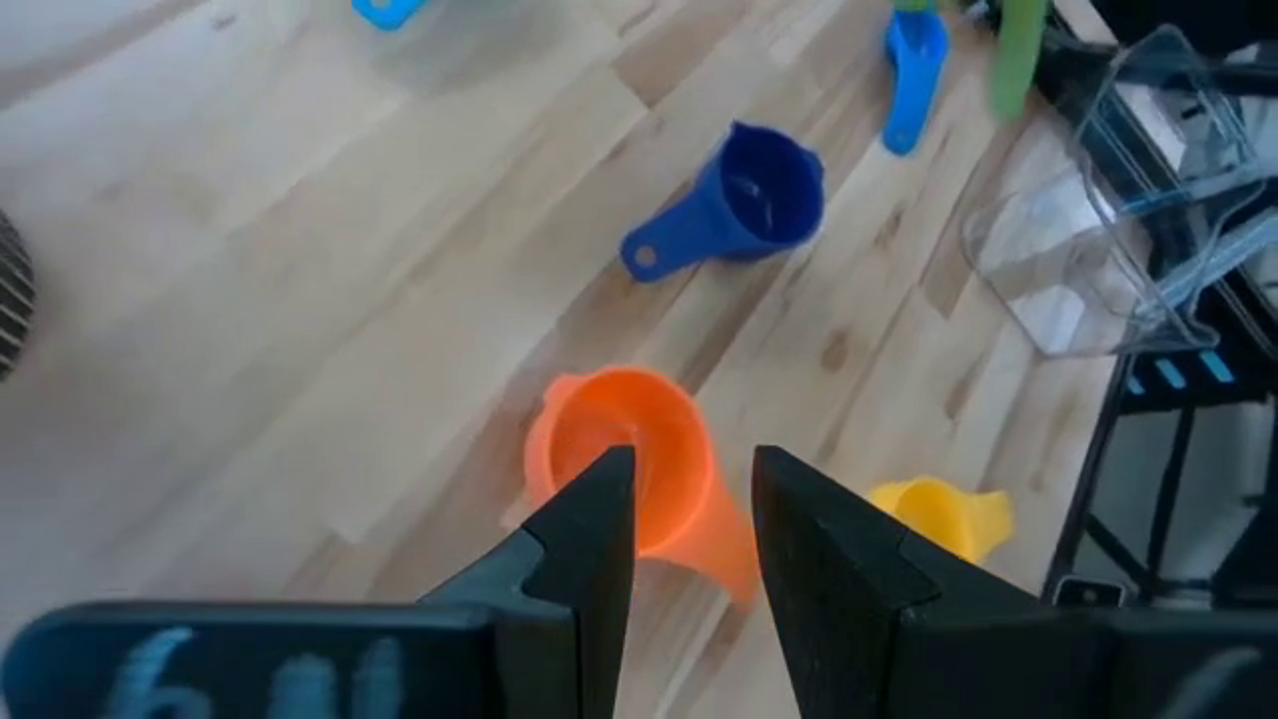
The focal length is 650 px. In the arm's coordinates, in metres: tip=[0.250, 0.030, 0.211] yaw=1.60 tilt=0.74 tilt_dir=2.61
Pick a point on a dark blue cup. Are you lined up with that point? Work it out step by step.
Dark blue cup: at (773, 218)
Where the gripper would land if it went straight down: (455, 516)
Gap right in the picture: about 0.182 m
Gap up in the picture: about 0.188 m
Picture right, in the arm's axes = (cos(yaw), sin(yaw)) = (cos(1.60), sin(1.60)) = (-0.029, 1.000)
Picture up, in the arm's axes = (-sin(yaw), cos(yaw)) = (-1.000, -0.029)
Move = gap right * picture right + gap up * picture up = 0.182 * (-0.029, 1.000) + 0.188 * (-1.000, -0.029) = (-0.193, 0.177) m
Goal = tip + move = (0.250, 0.030) + (-0.193, 0.177) = (0.057, 0.207) m
Distance to move = sqrt((-0.193)^2 + 0.177^2) = 0.262 m
Lined up (within 0.02 m)? 0.262 >= 0.02, so no
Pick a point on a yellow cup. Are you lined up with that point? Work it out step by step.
Yellow cup: at (961, 518)
Where the gripper would land if it went straight down: (455, 516)
Gap right in the picture: about 0.305 m
Gap up in the picture: about 0.001 m
Picture right, in the arm's axes = (cos(yaw), sin(yaw)) = (cos(1.60), sin(1.60)) = (-0.029, 1.000)
Picture up, in the arm's axes = (-sin(yaw), cos(yaw)) = (-1.000, -0.029)
Move = gap right * picture right + gap up * picture up = 0.305 * (-0.029, 1.000) + 0.001 * (-1.000, -0.029) = (-0.010, 0.305) m
Goal = tip + move = (0.250, 0.030) + (-0.010, 0.305) = (0.240, 0.335) m
Distance to move = sqrt((-0.010)^2 + 0.305^2) = 0.305 m
Lined up (within 0.02 m)? 0.305 >= 0.02, so no
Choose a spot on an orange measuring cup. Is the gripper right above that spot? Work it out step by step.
Orange measuring cup: at (610, 408)
Where the gripper would land if it went straight down: (455, 516)
Gap right in the picture: about 0.069 m
Gap up in the picture: about 0.054 m
Picture right, in the arm's axes = (cos(yaw), sin(yaw)) = (cos(1.60), sin(1.60)) = (-0.029, 1.000)
Picture up, in the arm's axes = (-sin(yaw), cos(yaw)) = (-1.000, -0.029)
Move = gap right * picture right + gap up * picture up = 0.069 * (-0.029, 1.000) + 0.054 * (-1.000, -0.029) = (-0.056, 0.067) m
Goal = tip + move = (0.250, 0.030) + (-0.056, 0.067) = (0.194, 0.097) m
Distance to move = sqrt((-0.056)^2 + 0.067^2) = 0.087 m
Lined up (within 0.02 m)? 0.087 >= 0.02, so no
